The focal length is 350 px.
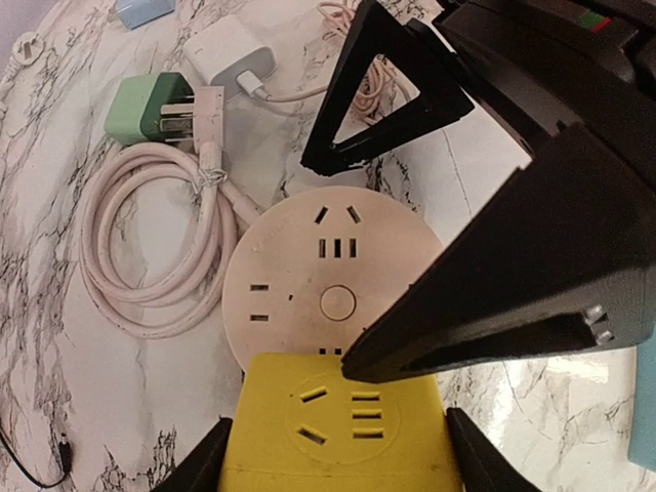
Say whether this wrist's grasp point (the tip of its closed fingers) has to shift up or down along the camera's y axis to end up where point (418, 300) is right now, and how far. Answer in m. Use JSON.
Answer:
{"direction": "up", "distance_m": 0.044}

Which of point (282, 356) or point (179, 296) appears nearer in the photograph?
point (282, 356)

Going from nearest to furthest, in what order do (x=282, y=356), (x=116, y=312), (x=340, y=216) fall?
(x=282, y=356) → (x=340, y=216) → (x=116, y=312)

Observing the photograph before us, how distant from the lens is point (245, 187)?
7.14 inches

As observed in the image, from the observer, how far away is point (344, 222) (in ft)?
0.48

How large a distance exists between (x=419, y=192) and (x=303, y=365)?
11.6 centimetres

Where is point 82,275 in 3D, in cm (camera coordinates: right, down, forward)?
(-15.7, 1.4, 17.7)

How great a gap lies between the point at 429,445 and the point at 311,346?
0.07 m

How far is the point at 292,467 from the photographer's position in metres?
0.07

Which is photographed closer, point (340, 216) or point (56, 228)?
point (340, 216)

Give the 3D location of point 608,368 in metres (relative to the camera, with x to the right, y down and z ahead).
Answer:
(0.166, 0.070, 0.157)

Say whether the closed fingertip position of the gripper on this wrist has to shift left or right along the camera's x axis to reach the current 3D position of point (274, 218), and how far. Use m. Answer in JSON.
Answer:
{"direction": "left", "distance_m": 0.027}

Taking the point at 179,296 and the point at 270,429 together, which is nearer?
the point at 270,429

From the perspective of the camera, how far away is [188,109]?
0.550ft

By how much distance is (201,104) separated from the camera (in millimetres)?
162

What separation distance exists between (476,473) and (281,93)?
0.20 metres

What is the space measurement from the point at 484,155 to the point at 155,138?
190mm

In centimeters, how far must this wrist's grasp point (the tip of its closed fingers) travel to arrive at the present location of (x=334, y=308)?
5.7

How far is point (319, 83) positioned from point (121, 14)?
17.5 cm

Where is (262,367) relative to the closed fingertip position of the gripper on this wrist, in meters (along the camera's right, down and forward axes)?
(-0.022, -0.020, 0.003)

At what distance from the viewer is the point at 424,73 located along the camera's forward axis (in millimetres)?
126

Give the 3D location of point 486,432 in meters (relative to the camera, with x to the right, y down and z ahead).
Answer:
(0.081, 0.095, 0.156)

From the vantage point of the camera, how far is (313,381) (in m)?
0.09

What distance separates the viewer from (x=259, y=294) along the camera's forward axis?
0.14 m

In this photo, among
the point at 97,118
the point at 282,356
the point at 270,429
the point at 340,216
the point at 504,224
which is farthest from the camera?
the point at 97,118

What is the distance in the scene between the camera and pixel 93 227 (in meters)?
0.18
